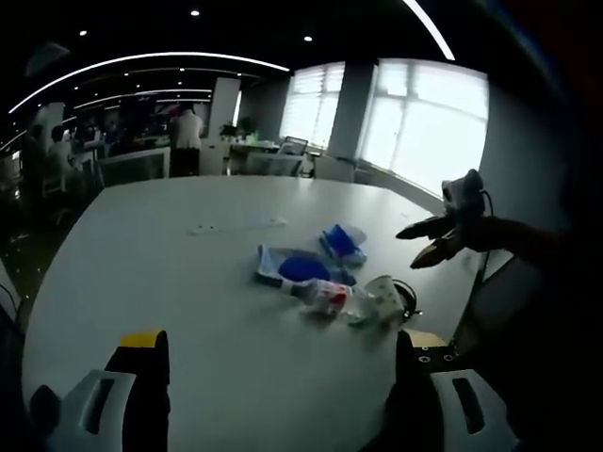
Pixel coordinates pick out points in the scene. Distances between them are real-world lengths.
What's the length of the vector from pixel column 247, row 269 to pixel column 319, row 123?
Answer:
about 358.6 centimetres
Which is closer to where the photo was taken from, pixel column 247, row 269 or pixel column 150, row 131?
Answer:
pixel column 247, row 269
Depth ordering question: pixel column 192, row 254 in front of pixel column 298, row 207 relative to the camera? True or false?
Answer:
true
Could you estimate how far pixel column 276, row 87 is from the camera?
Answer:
about 384.3 centimetres
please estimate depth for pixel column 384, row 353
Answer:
about 27.5 centimetres
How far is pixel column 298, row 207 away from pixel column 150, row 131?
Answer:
about 376.5 centimetres
